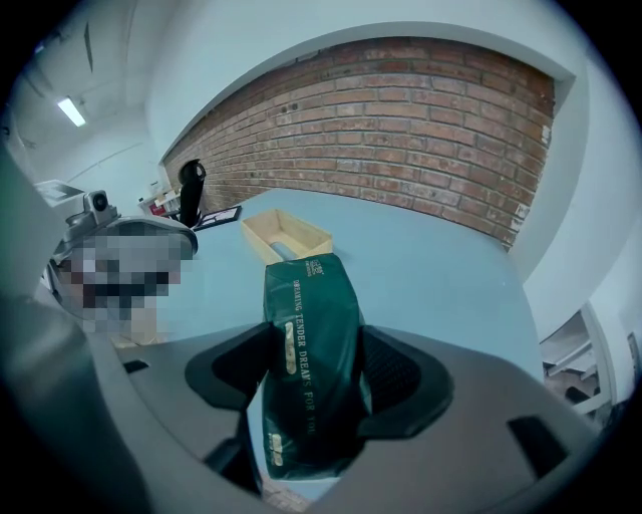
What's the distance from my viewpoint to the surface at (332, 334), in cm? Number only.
8.5
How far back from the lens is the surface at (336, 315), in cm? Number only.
9.5
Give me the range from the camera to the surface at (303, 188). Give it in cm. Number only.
80.9
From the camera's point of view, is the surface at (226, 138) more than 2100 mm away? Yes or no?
No
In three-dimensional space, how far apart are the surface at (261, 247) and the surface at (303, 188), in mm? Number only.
615
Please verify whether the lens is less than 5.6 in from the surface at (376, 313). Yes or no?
No
